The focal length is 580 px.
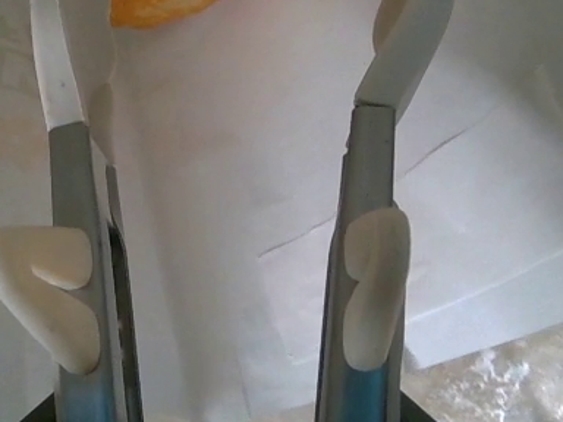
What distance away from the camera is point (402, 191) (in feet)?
0.64

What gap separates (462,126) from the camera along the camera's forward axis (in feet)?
0.59

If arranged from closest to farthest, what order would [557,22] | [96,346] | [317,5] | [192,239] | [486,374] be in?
[96,346], [557,22], [486,374], [317,5], [192,239]

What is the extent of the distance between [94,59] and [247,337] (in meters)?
0.18

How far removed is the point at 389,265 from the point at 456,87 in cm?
11.5

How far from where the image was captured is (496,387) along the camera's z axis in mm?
180

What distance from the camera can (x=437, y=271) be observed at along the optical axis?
0.19 metres

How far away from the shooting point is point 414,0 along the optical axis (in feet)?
0.30

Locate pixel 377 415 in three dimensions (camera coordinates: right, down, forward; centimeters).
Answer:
(1.2, 2.6, 7.5)

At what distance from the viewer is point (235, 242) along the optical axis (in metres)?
0.25

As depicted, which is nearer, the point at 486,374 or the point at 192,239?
the point at 486,374

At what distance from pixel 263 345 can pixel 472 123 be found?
0.413 feet

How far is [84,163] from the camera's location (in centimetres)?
8.2

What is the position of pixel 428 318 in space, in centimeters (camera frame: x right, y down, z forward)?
(4.7, 3.5, 19.3)

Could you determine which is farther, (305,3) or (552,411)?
(305,3)

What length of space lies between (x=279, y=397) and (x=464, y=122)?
136mm

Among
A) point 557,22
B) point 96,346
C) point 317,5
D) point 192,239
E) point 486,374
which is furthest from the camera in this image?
point 192,239

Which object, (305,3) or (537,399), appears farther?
(305,3)

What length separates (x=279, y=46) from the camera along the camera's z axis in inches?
8.81

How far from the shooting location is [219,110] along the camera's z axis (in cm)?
25.0

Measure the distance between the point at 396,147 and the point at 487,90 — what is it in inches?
1.31

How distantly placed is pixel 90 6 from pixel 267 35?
0.476 ft

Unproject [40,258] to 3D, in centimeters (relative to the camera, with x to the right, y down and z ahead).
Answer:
(-3.2, 0.6, 7.4)
